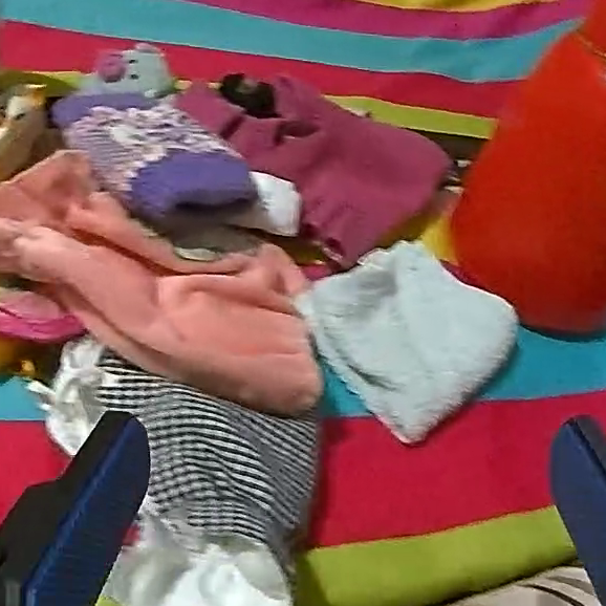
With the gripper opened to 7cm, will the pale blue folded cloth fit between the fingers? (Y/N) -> N
